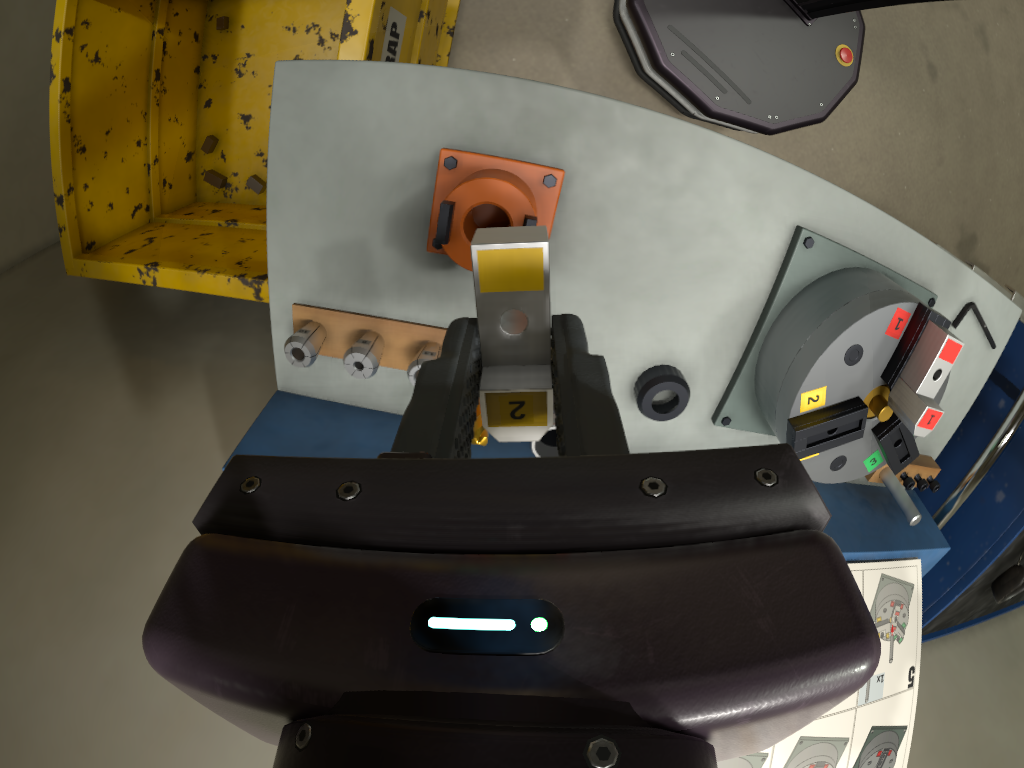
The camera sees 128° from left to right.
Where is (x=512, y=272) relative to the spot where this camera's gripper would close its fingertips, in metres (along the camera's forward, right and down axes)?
(-0.024, -0.001, -0.019)

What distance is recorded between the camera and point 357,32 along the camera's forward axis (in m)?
0.41

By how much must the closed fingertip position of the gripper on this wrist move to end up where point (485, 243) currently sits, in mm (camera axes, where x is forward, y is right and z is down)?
(-29, -10, -27)

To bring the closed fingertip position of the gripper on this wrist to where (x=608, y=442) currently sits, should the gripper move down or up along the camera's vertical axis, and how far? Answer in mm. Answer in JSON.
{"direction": "down", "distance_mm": 28}

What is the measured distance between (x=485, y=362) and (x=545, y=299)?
0.101 feet

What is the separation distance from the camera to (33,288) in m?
0.75

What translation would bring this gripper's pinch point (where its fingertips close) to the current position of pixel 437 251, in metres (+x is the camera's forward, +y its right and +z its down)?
(0.120, -0.049, -0.069)

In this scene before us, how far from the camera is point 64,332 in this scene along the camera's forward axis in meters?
0.65

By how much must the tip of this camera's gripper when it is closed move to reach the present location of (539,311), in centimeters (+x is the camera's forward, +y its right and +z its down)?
(-1.7, 0.7, -0.8)

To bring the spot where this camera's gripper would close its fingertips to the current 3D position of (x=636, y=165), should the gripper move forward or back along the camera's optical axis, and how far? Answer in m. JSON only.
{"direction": "forward", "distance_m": 0.091}

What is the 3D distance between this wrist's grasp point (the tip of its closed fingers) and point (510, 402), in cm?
2.6

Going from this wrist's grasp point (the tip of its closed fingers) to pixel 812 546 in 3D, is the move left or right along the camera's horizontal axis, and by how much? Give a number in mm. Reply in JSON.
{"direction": "right", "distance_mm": 43}

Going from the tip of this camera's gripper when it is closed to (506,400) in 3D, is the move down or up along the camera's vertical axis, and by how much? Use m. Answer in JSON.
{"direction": "down", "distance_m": 0.021}

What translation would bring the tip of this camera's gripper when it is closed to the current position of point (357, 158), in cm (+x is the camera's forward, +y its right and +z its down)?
(9.3, -9.9, -12.7)

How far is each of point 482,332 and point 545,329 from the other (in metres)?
0.02

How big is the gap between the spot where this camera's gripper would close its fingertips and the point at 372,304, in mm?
186

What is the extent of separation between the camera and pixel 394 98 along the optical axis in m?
0.23

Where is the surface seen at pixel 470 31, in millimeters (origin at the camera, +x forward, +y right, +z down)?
(828, -94, -801)

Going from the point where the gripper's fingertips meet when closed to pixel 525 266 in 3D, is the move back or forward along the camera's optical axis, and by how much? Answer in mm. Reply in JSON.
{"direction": "back", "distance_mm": 25}

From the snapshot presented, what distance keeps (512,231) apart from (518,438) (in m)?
0.07
